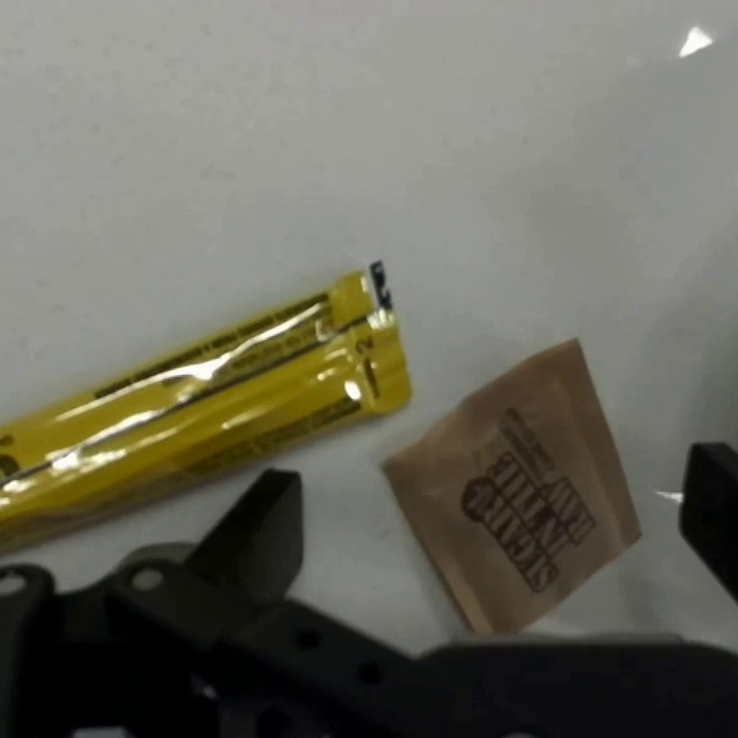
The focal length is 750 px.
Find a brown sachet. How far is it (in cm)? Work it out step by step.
Location: (506, 480)
Endpoints: (426, 549), (613, 443)
Apparent size = √((613 - 426)² + (549 - 443)²) = 215 px
Real size ≈ 5.0 cm
Depth = focal length · real size / apparent size = 750 · 5.0 / 215 = 17.4 cm
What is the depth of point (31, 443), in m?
0.12
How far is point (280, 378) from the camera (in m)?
0.13
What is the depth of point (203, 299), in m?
0.13
